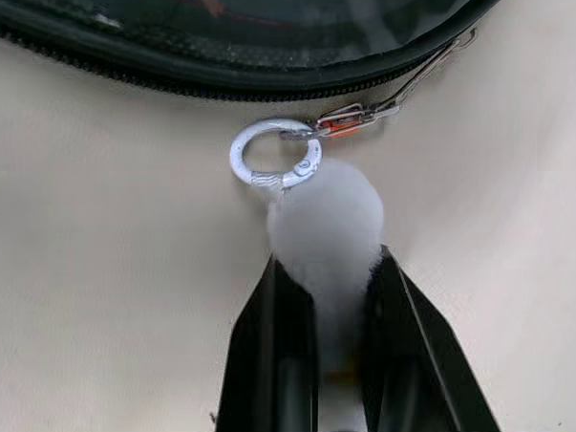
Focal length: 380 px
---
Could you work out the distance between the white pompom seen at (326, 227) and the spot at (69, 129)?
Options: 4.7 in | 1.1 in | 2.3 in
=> 2.3 in
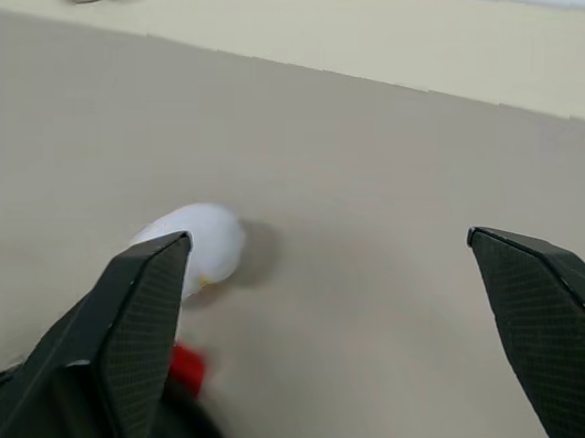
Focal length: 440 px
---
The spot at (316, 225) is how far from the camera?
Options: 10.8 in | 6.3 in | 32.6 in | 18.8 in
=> 10.8 in
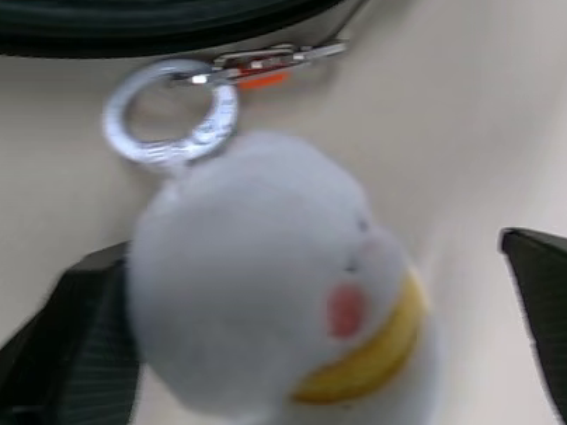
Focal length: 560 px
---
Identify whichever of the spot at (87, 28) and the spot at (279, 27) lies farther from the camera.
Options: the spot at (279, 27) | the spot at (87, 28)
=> the spot at (279, 27)
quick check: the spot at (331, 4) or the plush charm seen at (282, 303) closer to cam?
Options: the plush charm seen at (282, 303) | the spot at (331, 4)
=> the plush charm seen at (282, 303)
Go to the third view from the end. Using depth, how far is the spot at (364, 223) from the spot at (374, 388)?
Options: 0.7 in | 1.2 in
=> 1.2 in
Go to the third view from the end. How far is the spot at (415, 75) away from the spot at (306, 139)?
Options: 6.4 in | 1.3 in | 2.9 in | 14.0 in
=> 1.3 in
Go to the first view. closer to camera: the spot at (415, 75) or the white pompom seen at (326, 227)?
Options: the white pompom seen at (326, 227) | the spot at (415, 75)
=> the white pompom seen at (326, 227)
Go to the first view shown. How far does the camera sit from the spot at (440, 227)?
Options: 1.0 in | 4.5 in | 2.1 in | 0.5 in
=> 4.5 in
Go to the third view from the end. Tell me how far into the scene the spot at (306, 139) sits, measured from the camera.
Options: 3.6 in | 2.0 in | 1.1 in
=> 3.6 in
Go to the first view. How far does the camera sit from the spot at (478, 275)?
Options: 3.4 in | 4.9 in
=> 4.9 in
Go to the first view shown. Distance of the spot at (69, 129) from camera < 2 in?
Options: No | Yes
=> No
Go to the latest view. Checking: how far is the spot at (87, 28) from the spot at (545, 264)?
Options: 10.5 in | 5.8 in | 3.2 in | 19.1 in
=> 3.2 in
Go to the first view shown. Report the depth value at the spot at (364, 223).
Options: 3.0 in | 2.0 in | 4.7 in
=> 3.0 in
